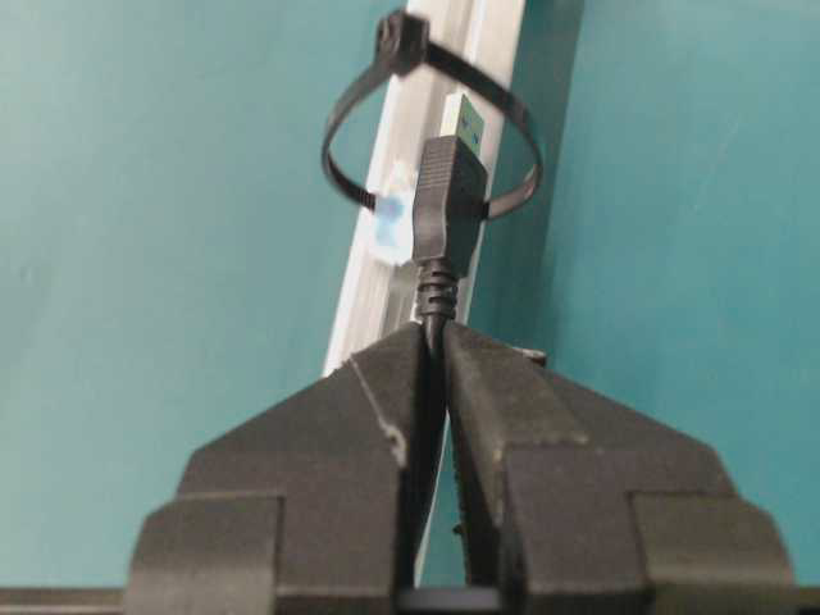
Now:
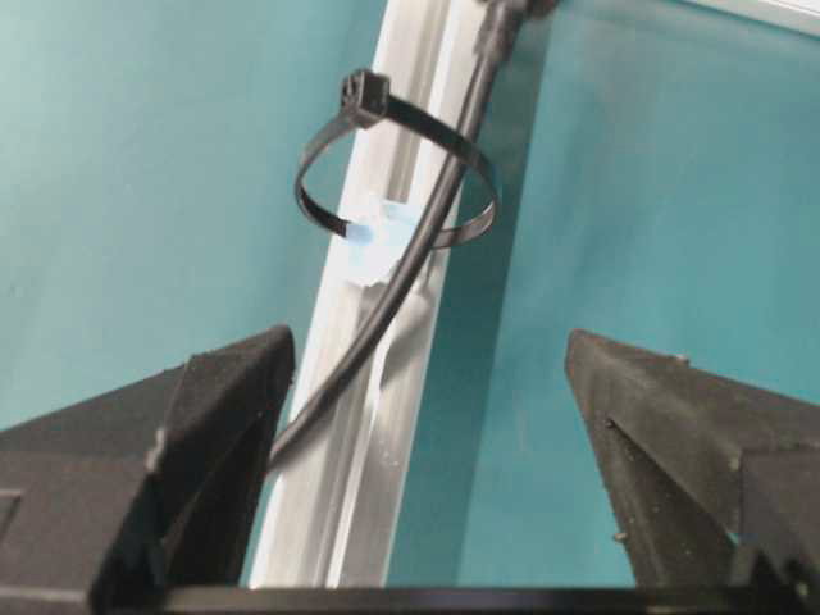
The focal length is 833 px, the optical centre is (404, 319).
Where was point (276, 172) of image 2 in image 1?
[298, 148]
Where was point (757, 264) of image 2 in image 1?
[811, 244]
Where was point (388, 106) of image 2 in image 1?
[428, 51]
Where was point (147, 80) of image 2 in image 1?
[164, 53]
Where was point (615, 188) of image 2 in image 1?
[658, 164]
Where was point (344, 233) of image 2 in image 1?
[373, 208]
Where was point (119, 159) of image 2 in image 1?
[134, 136]
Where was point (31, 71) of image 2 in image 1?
[42, 44]
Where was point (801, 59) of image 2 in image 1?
out of view
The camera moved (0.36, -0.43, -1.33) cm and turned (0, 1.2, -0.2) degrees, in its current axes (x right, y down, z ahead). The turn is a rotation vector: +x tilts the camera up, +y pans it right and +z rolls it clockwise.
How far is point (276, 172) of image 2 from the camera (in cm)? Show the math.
In image 1: (298, 148)
Lens distortion: small
With the camera's turn undone = (298, 148) rotated by (0, -1.2, 0.2) degrees = (281, 147)
Parallax in y = 147 - 172 = -25 px
Pixels from centre = 147 - 319 = -172 px
Depth = (focal length * move down - pixels from centre * move ahead) / parallax = (833 * (-0.43) - (-172) * (-1.33)) / (-25) = (-358.19 - 228.76) / (-25) = -586.95 / (-25) = 23.5 cm
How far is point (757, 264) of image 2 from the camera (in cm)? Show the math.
In image 1: (811, 244)
Lens distortion: small
With the camera's turn undone = (811, 244) rotated by (0, -1.2, 0.2) degrees = (790, 246)
Parallax in x = 790 - 757 = 33 px
Pixels from centre = 790 - 404 = 386 px
Depth = (focal length * move right - pixels from centre * move ahead) / parallax = (833 * 0.36 - 386 * (-1.33)) / 33 = (299.88 - (-513.38)) / 33 = 813.26 / 33 = 24.6 cm
